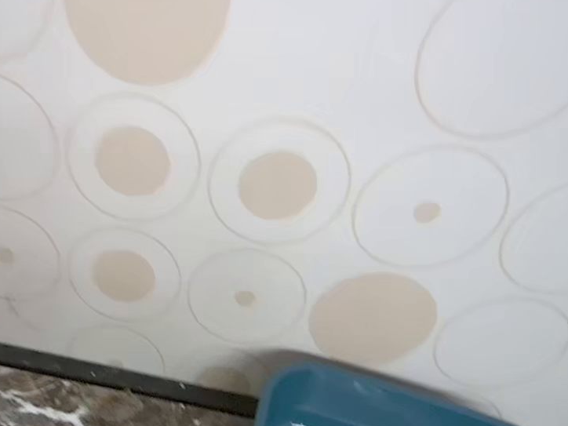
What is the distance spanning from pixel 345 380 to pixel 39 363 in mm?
294

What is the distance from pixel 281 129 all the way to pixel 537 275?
234mm

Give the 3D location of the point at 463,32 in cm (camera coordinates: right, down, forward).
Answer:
(10.0, -9.9, 36.6)

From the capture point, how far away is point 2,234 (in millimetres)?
421

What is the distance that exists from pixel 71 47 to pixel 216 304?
24.0 cm

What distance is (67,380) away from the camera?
48.0 centimetres

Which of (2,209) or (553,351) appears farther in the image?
(553,351)

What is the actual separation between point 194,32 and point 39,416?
0.330m

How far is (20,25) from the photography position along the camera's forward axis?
13.15 inches

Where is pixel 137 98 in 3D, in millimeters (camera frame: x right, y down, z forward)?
(-104, -76, 368)

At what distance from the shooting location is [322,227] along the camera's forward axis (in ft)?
1.435

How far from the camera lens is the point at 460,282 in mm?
474

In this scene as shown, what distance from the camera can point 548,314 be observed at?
49.6 centimetres

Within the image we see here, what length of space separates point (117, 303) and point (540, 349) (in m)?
0.373

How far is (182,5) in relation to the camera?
340 millimetres

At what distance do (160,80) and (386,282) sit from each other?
243 millimetres

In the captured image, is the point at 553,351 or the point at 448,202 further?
the point at 553,351

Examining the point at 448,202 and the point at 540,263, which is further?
the point at 540,263

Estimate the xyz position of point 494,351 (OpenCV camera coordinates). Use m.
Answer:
(0.177, 0.118, 0.520)

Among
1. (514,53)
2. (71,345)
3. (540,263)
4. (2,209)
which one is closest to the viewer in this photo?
(514,53)

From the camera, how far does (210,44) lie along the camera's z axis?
0.355 metres

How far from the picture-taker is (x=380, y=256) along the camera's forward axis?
0.456 m

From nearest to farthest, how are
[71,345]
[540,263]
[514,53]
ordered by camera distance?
1. [514,53]
2. [540,263]
3. [71,345]
